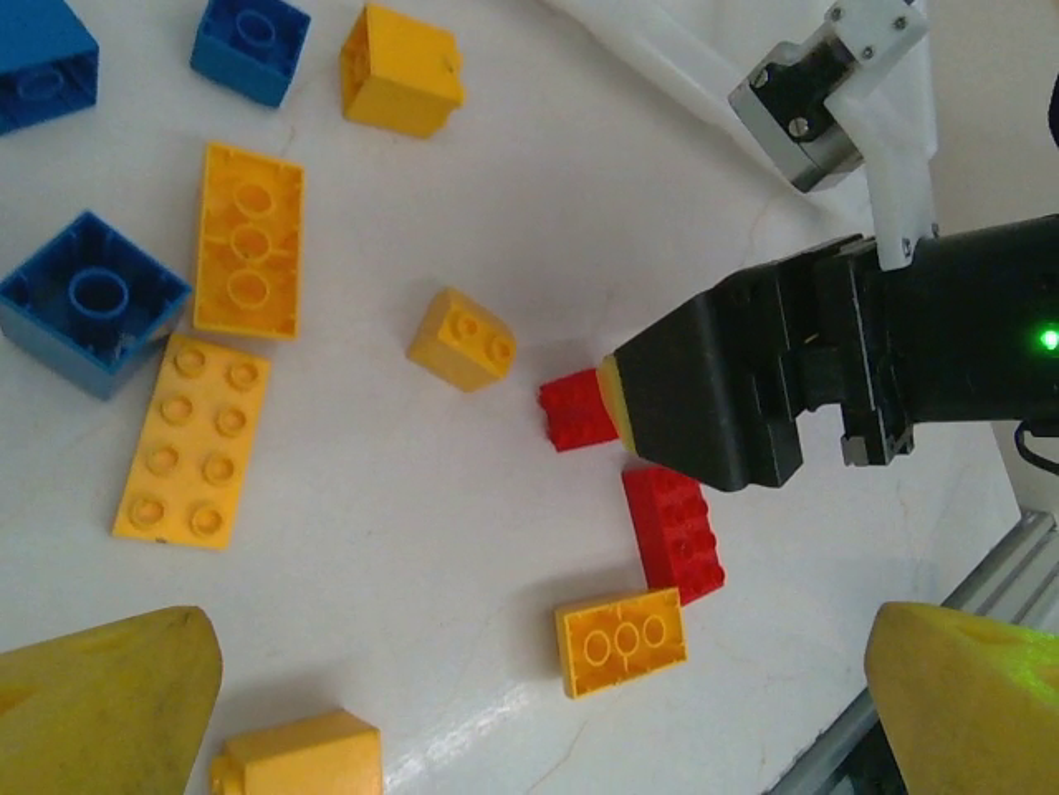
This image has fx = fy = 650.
Listing the small yellow lego at pixel 626,638 and the orange lego at pixel 249,282 by position from left to right, someone accidentally reversed the order. Which ended up last, the orange lego at pixel 249,282 or the small yellow lego at pixel 626,638? -> The orange lego.
Mirror the photo across its vertical centre line. From the orange lego at pixel 249,282, which way is the small yellow lego at pixel 626,638 now, right or left? -> Left.
